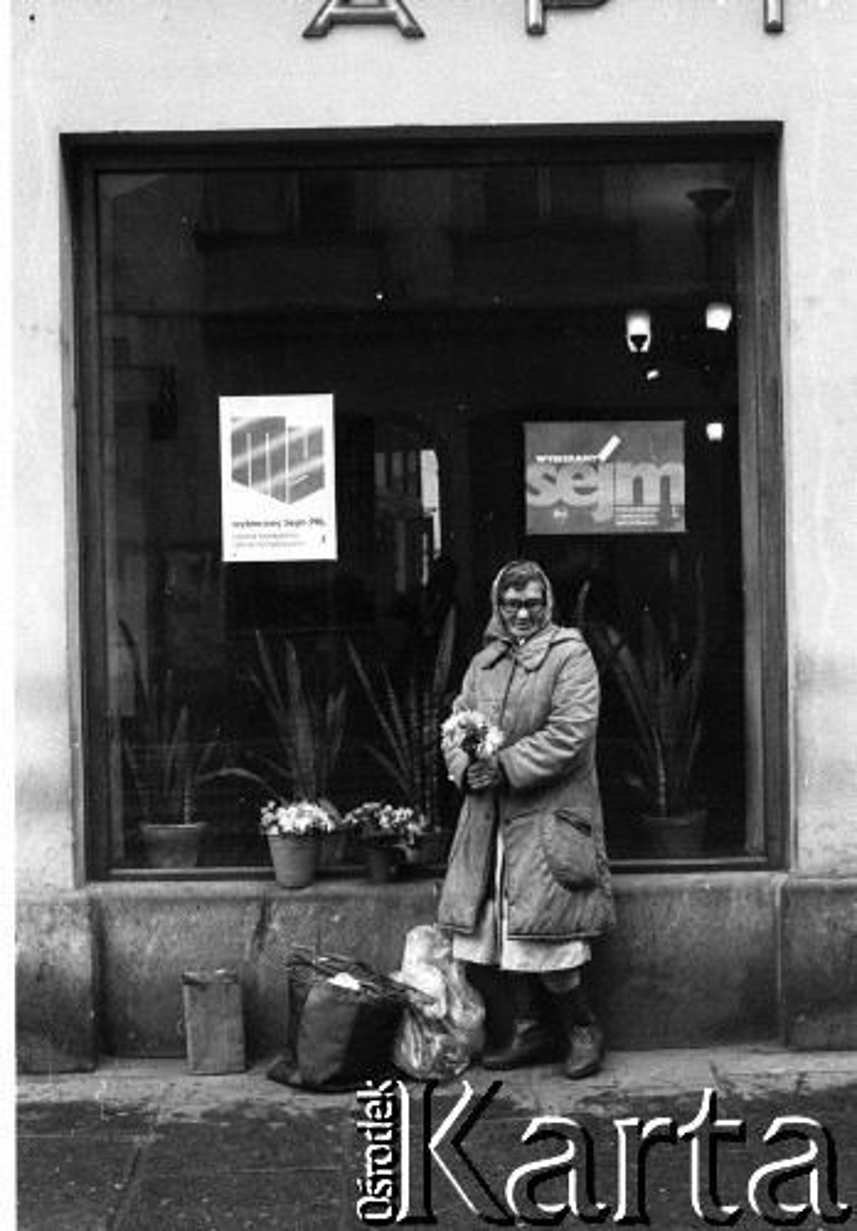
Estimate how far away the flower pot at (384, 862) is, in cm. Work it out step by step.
Endpoints: (384, 844), (384, 884)
Physical size ≈ 16.0 cm
Size in the image = 884 - 844 = 40 px
Focal length ≈ 1920 px
Depth = focal length · physical size / size in the image = 1920 · 16.0 / 40 = 768.0 cm
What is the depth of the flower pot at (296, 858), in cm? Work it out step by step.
Endpoints: (292, 833), (292, 890)
Physical size ≈ 22.9 cm
Size in the image = 890 - 833 = 57 px
Depth = focal length · physical size / size in the image = 1920 · 22.9 / 57 = 771.4 cm
